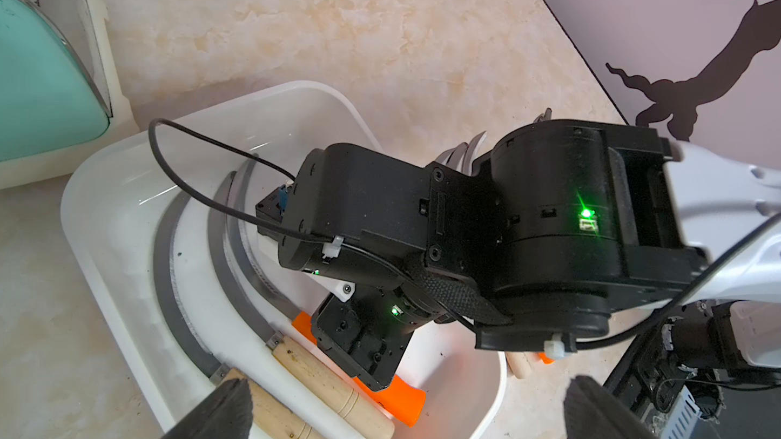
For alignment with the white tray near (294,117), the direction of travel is left.
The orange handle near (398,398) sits 0.278 m from the gripper's fingertips.
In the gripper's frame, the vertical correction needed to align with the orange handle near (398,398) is 0.227 m down.
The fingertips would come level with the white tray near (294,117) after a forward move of 0.314 m.
